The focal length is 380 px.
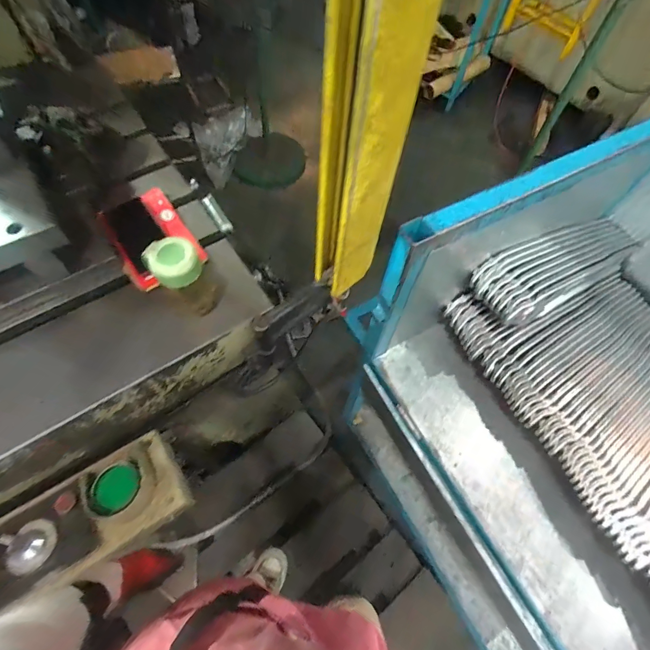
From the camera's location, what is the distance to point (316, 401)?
5.449 ft

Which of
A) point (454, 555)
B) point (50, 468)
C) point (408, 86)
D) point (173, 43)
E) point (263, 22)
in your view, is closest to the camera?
point (408, 86)

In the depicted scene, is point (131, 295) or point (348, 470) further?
point (348, 470)

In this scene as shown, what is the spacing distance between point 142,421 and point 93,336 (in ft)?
0.573

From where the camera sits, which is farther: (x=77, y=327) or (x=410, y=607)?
(x=410, y=607)

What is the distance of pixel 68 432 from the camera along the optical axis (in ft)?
1.818

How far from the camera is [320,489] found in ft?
4.397

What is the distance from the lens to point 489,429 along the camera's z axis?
2.665 feet

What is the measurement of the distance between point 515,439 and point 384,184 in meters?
0.663

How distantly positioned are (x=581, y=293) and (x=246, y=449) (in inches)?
43.96

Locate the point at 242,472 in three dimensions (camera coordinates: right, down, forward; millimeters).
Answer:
(-290, 518, 1325)

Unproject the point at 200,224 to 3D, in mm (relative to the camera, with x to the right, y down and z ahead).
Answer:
(-250, -202, 756)

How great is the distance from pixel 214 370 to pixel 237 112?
1.866 metres

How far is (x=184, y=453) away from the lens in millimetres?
1065

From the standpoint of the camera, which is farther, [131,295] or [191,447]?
[191,447]

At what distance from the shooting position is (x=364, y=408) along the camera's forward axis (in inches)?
54.06

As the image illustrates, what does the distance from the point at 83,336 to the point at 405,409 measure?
64.2 cm

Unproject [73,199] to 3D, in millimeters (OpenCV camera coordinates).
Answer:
(-392, -196, 586)

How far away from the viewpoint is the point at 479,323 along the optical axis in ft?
2.664

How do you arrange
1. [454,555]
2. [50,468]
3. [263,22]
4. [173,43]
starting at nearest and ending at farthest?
[50,468], [454,555], [263,22], [173,43]

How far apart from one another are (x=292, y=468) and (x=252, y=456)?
15.1 centimetres

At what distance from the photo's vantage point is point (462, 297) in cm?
82.4

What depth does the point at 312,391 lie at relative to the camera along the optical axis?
1647 millimetres
